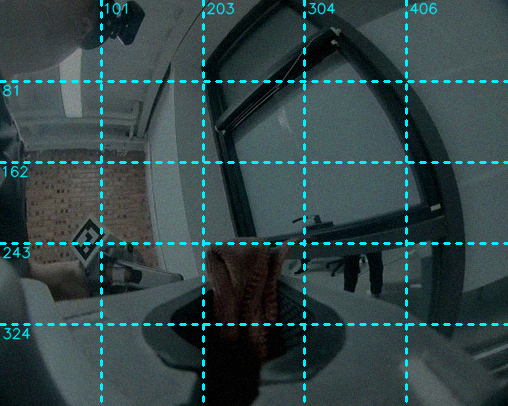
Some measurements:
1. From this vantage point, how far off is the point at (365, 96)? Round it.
44 centimeters
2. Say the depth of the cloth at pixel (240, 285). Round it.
8 centimeters
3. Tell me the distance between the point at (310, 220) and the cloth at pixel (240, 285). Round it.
64 centimeters
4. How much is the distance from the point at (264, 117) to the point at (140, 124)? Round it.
195 centimeters
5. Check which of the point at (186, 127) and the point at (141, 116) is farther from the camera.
the point at (141, 116)
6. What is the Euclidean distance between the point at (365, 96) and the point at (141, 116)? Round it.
234 centimeters
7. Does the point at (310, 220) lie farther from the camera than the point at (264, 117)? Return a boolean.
false
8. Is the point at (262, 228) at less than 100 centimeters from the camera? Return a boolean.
true
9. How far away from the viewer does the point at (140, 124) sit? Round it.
159 centimeters
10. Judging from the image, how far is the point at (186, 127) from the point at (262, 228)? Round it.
80 centimeters
